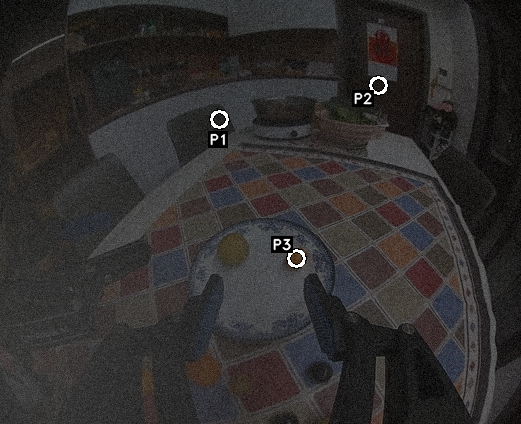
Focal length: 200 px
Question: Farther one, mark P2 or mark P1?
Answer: mark P2

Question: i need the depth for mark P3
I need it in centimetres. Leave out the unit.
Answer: 28.5

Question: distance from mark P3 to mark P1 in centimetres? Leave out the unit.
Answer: 88.9

